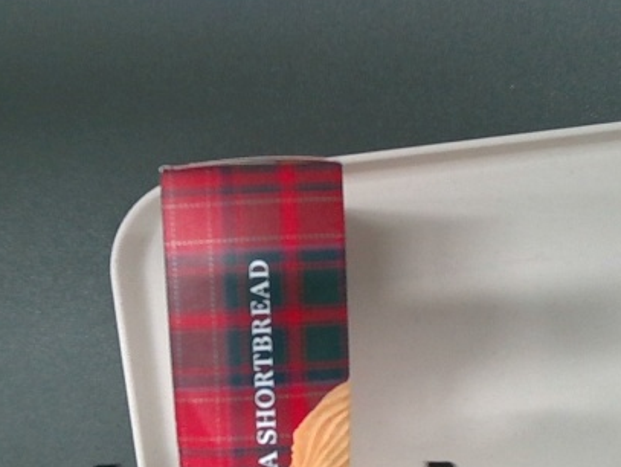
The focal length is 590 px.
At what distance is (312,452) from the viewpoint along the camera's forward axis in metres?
0.123

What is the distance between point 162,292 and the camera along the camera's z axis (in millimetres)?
229

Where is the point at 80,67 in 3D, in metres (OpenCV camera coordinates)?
(-0.090, -0.064, 0.236)

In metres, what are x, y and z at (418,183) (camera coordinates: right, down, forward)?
(0.043, -0.019, 0.235)

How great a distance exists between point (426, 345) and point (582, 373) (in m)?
0.064

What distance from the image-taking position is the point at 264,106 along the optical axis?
237 mm

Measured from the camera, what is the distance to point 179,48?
23.8 cm

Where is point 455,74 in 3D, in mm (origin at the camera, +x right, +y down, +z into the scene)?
(58, -63, 240)

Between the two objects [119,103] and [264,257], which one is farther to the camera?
[119,103]

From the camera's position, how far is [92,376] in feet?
0.746

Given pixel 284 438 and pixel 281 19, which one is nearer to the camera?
pixel 284 438

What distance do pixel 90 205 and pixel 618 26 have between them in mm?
222

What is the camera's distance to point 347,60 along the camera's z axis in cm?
23.9

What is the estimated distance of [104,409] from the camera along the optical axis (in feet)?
0.743

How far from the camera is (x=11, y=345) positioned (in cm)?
22.7

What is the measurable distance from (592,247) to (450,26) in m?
0.105

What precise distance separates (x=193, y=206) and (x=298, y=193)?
0.023 m

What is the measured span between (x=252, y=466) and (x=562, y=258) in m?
0.165

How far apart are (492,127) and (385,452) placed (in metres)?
0.136

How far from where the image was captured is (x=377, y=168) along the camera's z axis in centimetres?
23.5

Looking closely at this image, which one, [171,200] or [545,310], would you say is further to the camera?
[545,310]
